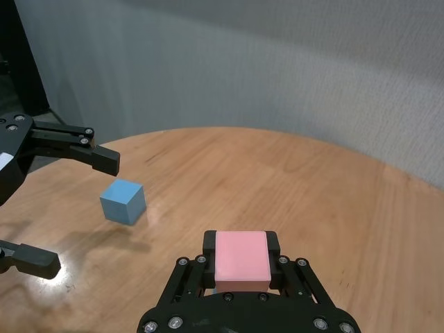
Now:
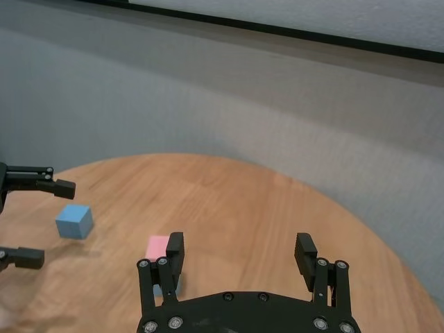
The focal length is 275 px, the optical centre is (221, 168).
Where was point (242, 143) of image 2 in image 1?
[339, 122]
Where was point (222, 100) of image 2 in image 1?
[318, 62]
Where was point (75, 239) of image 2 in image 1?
[122, 224]
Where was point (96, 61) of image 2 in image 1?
[168, 20]
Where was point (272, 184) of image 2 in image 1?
[380, 180]
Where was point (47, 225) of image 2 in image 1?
[94, 201]
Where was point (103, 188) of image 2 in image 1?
[162, 163]
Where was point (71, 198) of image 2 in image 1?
[114, 173]
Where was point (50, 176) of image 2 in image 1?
[88, 140]
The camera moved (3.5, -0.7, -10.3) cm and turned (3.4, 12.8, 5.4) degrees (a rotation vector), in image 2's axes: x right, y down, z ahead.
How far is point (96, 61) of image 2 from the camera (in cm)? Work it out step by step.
Match in image 1: (168, 20)
Lens distortion: small
With the camera's turn undone = (168, 20) rotated by (-3.4, -12.8, -5.4) degrees = (89, 39)
Disparity in y = 39 - 61 = -22 px
Pixels from centre = 39 - 168 = -129 px
Depth = (focal length * move down - pixels from centre * move ahead) / disparity = (275 * (-0.7) - (-129) * (-10.3)) / (-22) = (-192.5 - 1328.7) / (-22) = -1521.2 / (-22) = 69.1 cm
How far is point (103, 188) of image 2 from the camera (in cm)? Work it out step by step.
Match in image 1: (162, 163)
Lens distortion: small
With the camera's turn undone = (162, 163) rotated by (-3.4, -12.8, -5.4) degrees = (94, 189)
Disparity in x = 94 - 103 = -9 px, too small to triangulate
Depth ~ 43.5 cm
